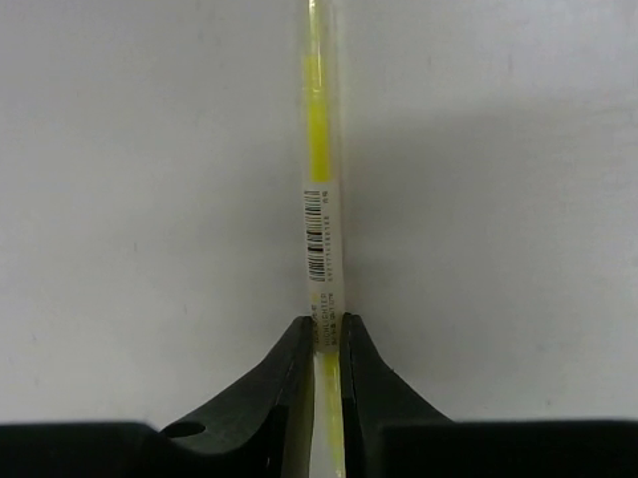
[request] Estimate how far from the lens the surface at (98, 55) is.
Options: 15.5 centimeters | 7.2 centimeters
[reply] 15.5 centimeters
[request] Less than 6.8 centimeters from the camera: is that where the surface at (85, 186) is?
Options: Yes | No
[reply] No
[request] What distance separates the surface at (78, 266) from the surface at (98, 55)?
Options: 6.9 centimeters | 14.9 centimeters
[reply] 6.9 centimeters
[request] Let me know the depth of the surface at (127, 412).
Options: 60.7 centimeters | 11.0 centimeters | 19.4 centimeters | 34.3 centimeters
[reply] 19.4 centimeters
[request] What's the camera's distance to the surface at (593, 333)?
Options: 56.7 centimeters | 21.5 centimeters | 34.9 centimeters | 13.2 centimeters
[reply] 13.2 centimeters
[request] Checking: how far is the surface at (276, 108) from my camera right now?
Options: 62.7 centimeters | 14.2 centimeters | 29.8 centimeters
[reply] 14.2 centimeters
